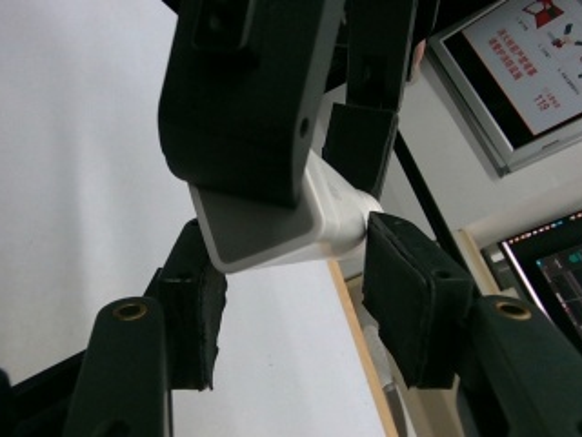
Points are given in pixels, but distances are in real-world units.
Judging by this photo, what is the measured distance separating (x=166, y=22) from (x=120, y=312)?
41.2 centimetres

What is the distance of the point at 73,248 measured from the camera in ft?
0.616

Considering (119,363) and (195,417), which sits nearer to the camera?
(119,363)

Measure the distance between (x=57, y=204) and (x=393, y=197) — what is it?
1380 millimetres

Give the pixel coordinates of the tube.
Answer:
(279, 233)

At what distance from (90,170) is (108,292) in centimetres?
7.4

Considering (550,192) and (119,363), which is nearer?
(119,363)

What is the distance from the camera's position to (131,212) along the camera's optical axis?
235mm

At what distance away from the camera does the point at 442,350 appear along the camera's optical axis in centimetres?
7.4

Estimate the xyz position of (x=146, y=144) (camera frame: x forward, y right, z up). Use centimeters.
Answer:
(27.8, -10.5, 5.3)

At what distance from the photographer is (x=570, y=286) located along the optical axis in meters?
1.525

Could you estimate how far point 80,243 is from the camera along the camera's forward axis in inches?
7.60

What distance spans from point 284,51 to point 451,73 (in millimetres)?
1616

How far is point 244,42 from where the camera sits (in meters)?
0.052

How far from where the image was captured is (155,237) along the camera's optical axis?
0.795 feet

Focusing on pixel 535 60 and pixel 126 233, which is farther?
pixel 535 60

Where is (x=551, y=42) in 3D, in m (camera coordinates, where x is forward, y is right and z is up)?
(1.333, 0.839, 0.568)

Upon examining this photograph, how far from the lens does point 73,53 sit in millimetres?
255
